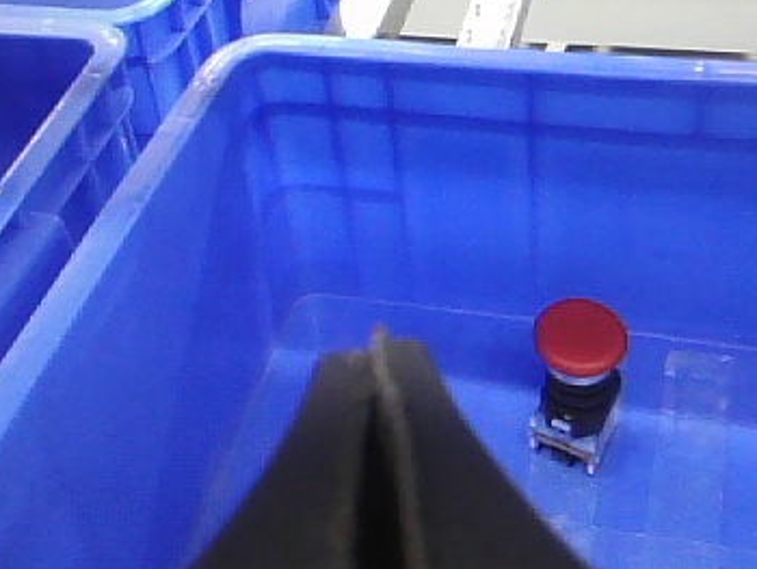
Give the lateral move that would center the gripper on the red button at pixel (582, 334).
Answer: right by 9.1 cm
How much approach distance remains between the fingertips and the red button at pixel (582, 334)?
Answer: roughly 29.0 cm
